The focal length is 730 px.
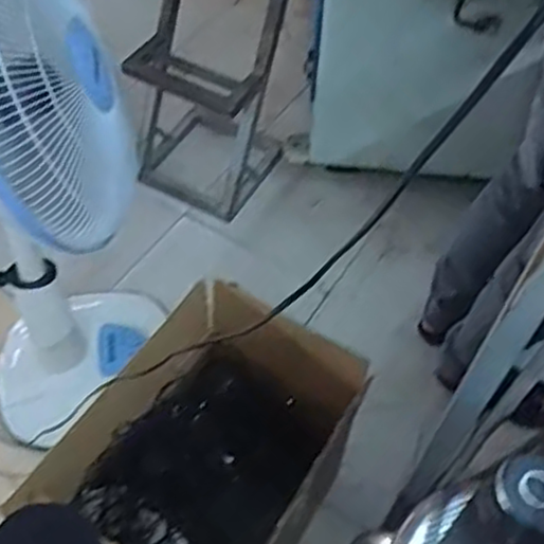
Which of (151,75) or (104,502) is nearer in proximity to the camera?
(104,502)

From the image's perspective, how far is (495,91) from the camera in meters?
1.540

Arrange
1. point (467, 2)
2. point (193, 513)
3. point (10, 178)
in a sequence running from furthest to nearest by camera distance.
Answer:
point (467, 2) → point (193, 513) → point (10, 178)

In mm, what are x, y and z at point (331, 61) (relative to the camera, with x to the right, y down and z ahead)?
(123, -430, 1468)

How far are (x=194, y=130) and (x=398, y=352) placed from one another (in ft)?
2.580

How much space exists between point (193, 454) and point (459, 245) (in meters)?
0.612

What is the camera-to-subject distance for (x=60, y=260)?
1.563 metres

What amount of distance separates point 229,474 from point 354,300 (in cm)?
61.4

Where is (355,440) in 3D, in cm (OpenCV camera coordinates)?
(16.6, 33.6, 149.3)

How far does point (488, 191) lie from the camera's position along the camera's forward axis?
125.6 cm

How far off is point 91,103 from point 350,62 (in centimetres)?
70.8

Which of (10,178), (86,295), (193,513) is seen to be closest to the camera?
(10,178)

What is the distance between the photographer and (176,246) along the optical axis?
1.712 metres

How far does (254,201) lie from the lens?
1.772 meters

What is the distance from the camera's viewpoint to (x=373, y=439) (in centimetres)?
147.9

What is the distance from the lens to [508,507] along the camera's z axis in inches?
26.07

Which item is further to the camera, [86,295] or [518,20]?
[86,295]

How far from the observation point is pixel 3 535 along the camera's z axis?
2.076ft

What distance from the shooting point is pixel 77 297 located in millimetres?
1579

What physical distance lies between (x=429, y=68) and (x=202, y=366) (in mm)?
740

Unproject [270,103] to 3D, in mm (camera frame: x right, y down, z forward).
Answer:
(-4, -449, 1913)

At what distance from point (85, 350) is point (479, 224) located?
30.95 inches

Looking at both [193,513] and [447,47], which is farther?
[447,47]
